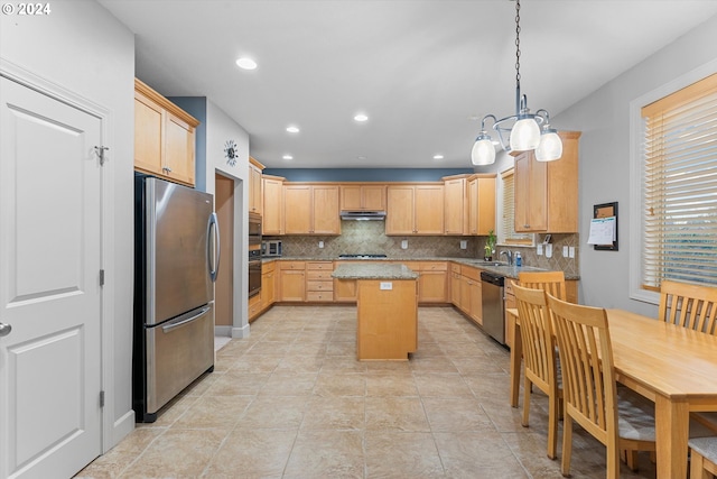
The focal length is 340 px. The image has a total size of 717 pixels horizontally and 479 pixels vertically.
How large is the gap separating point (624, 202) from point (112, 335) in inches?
161

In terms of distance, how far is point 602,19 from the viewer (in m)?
2.22

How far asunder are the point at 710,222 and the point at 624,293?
0.91 metres

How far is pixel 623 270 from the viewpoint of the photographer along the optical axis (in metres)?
2.98

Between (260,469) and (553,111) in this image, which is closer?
(260,469)

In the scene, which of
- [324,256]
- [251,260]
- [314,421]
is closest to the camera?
[314,421]

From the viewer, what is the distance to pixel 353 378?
10.5 ft

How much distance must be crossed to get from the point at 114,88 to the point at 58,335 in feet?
5.06

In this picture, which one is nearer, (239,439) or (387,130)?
(239,439)

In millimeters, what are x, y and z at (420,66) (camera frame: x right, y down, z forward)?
(522, -1448, 2852)

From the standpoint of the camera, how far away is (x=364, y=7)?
210cm

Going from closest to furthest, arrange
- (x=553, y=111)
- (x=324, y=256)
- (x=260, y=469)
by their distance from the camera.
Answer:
(x=260, y=469) → (x=553, y=111) → (x=324, y=256)

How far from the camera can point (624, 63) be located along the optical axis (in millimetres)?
2807

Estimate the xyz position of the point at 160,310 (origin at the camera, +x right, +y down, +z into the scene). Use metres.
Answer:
(-1.44, 0.51, 2.47)

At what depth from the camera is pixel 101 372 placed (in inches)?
82.2

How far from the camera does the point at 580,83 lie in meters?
3.19

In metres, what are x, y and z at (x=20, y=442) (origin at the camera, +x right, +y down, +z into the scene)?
(-1.60, 0.96, 1.61)

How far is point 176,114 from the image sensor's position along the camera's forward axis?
3004mm

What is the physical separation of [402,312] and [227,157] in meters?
2.69

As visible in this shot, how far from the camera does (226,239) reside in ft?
14.6

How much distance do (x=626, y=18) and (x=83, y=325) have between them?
3860mm

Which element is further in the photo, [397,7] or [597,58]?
[597,58]

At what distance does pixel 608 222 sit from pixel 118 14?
164 inches
